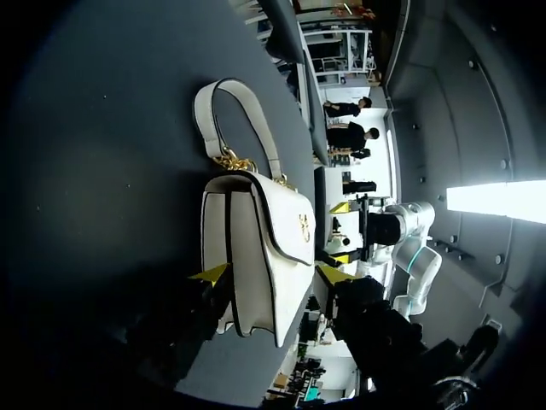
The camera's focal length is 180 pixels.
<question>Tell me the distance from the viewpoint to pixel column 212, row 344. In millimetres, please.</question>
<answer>125</answer>
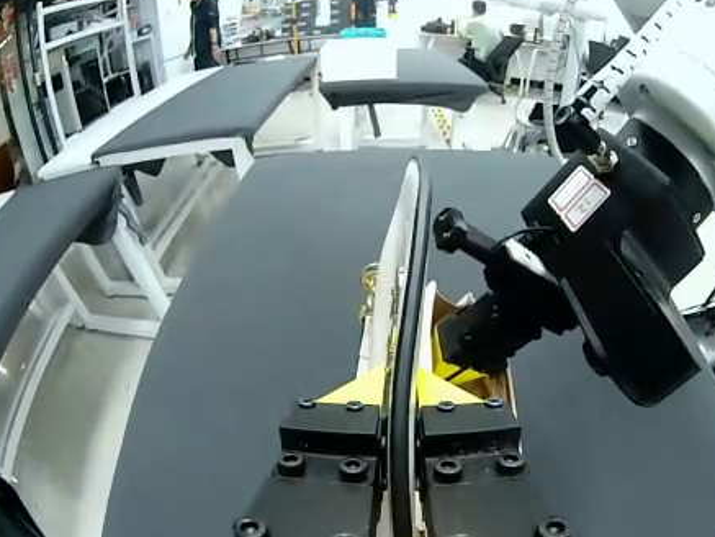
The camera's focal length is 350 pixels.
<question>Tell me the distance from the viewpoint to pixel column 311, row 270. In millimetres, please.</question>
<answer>457</answer>
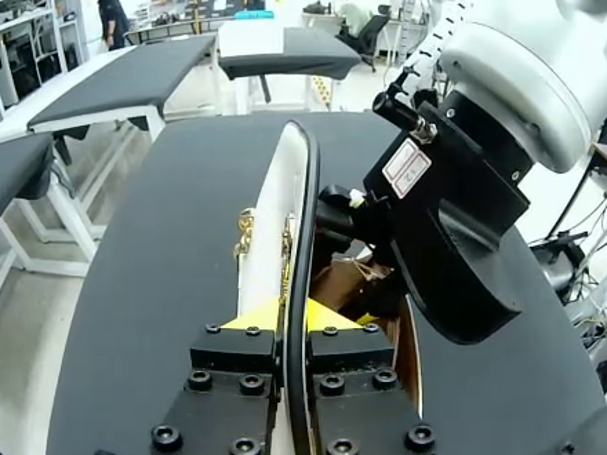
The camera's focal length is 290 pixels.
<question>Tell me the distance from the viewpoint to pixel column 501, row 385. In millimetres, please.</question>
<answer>252</answer>
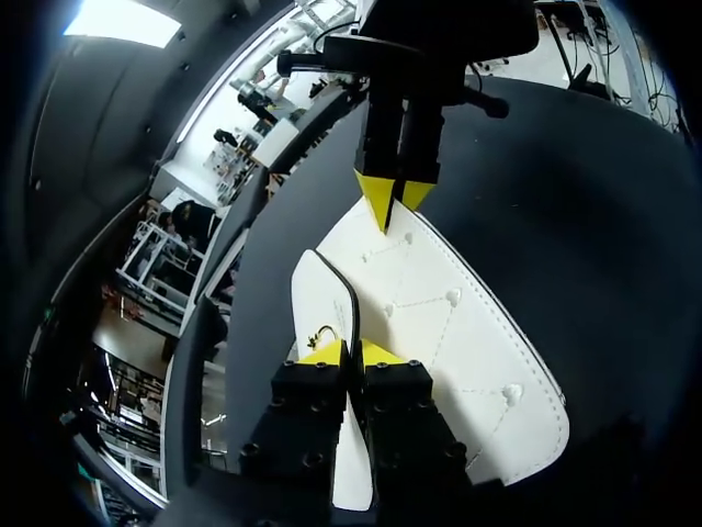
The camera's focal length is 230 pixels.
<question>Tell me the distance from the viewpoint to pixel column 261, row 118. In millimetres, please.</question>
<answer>3769</answer>
